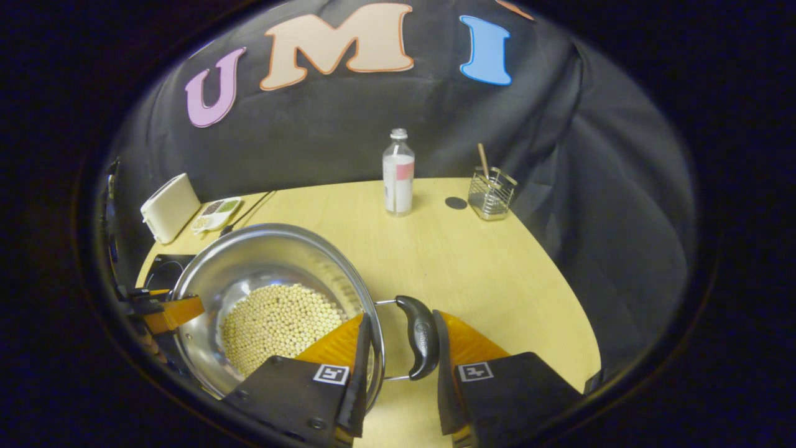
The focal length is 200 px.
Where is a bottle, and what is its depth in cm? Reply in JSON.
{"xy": [399, 156], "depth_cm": 35.5}
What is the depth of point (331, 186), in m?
0.539
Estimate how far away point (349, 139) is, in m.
0.463
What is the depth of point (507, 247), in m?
0.367
